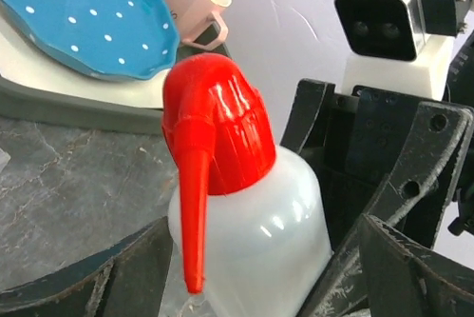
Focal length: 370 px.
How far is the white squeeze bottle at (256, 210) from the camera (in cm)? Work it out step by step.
Actual size: about 5.5 cm
Opposite edges: (169, 227), (320, 199)
Apparent size = sqrt((320 - 169)^2 + (227 - 199)^2) = 154 px
Depth = focal length * actual size / apparent size = 370 * 5.5 / 154 = 13.2 cm
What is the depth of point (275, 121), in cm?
65.9
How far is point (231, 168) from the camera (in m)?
0.12
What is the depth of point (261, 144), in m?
0.12
